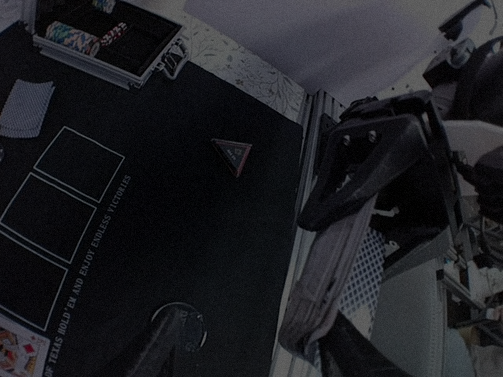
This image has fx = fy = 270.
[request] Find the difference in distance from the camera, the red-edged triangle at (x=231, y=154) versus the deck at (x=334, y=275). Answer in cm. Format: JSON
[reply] {"answer_cm": 30.3}
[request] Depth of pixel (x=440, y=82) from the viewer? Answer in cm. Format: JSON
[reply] {"answer_cm": 19.8}
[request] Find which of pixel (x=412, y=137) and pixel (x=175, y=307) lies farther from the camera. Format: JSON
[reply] {"answer": "pixel (x=175, y=307)"}
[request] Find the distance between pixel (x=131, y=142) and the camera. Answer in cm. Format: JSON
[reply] {"answer_cm": 32.4}
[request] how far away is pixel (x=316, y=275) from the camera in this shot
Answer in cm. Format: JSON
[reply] {"answer_cm": 9.8}
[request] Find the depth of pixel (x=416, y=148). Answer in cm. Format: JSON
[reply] {"answer_cm": 11.8}
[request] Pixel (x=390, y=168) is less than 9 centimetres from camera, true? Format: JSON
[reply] {"answer": false}
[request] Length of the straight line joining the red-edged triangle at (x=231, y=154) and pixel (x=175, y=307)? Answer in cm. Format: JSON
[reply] {"answer_cm": 22.9}
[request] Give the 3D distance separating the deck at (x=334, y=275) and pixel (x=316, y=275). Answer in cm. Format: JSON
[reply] {"answer_cm": 0.8}
